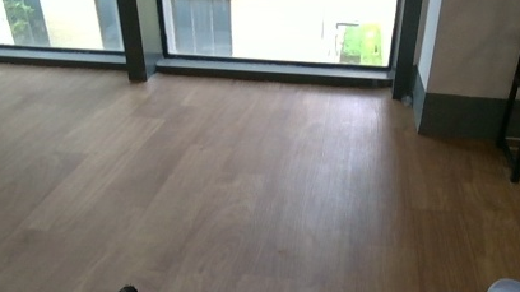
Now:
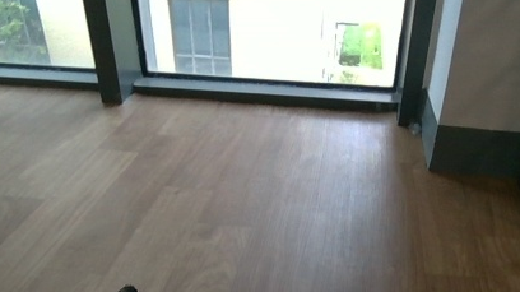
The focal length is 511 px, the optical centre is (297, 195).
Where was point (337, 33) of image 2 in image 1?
[337, 34]
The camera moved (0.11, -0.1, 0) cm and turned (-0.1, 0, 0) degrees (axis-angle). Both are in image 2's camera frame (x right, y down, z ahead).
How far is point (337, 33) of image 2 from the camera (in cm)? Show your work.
Match in image 1: (337, 34)
Lens distortion: small
Without the rotation = (337, 34) rotated by (0.1, 0, 0) degrees = (337, 33)
Parallax in x = 337 - 337 = 0 px, too small to triangulate
Depth by eye ≈ 164.8 cm
